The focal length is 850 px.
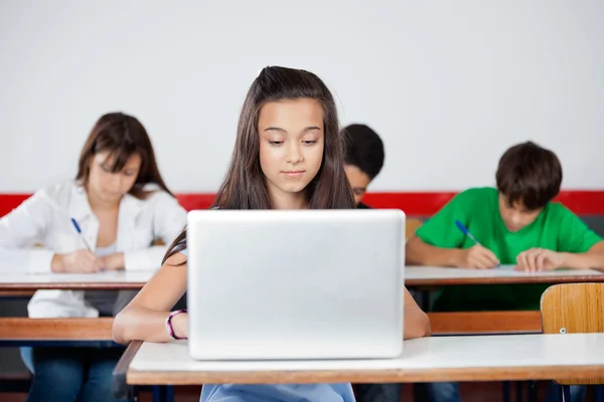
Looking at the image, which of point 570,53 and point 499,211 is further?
point 570,53

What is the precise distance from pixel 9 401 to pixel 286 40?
6.10ft

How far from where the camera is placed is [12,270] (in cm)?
255

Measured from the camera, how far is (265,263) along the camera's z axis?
3.72 feet

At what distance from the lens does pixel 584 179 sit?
379 centimetres

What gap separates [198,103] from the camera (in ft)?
12.1

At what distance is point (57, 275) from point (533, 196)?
144cm

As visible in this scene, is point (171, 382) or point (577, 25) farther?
point (577, 25)

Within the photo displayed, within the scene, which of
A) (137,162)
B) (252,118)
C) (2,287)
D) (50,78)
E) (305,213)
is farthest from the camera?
(50,78)

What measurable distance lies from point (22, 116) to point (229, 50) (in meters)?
0.93

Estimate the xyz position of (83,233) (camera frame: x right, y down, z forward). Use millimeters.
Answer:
(-710, 106, 2752)

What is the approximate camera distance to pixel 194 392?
3.30 metres

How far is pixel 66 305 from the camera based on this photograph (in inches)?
101

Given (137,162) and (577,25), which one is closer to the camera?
(137,162)

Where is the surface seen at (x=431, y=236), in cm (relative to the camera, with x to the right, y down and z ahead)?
(43, 12, 280)

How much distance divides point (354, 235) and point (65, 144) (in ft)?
9.01

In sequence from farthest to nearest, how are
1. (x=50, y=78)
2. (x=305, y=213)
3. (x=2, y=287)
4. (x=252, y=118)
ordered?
(x=50, y=78), (x=2, y=287), (x=252, y=118), (x=305, y=213)

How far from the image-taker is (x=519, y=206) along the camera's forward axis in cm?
263

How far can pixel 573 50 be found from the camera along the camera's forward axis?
3777mm

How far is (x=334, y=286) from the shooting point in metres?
1.14

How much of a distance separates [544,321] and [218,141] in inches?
86.7

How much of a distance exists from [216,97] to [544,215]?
1.56 metres

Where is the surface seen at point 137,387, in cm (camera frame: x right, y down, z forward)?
(-24, 27, 124)
